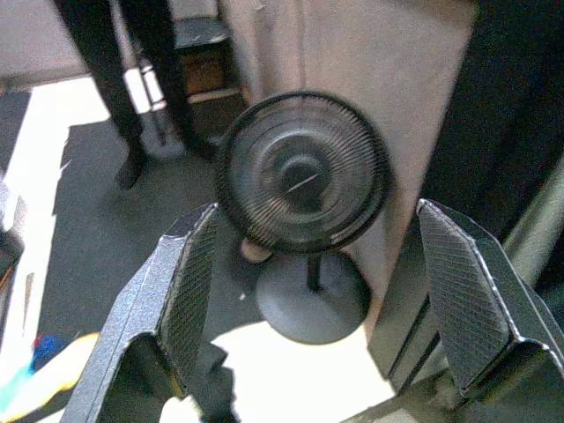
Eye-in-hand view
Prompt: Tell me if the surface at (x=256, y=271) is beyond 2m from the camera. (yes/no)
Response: no

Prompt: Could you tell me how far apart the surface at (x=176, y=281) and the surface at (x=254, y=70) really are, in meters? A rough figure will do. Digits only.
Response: 1.32

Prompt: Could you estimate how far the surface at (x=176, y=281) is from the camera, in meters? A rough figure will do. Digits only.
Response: 0.08

